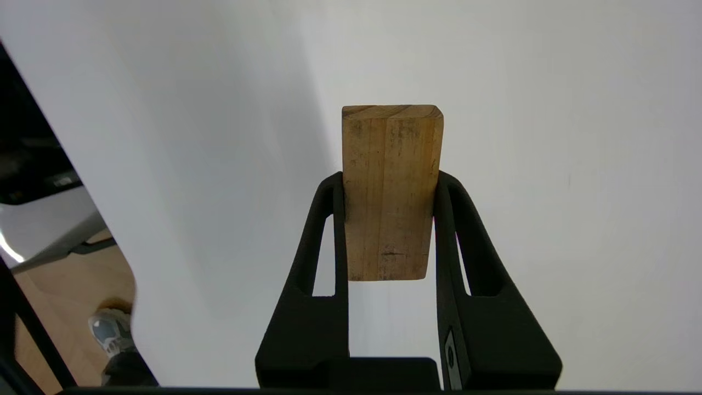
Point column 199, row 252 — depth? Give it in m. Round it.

0.34 meters

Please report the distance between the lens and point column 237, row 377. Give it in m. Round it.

0.39 meters

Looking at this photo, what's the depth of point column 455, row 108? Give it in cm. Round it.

36 centimeters

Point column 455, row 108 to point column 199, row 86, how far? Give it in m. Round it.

0.24 meters

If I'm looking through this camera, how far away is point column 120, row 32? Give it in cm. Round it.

28 centimeters

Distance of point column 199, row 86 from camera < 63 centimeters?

yes

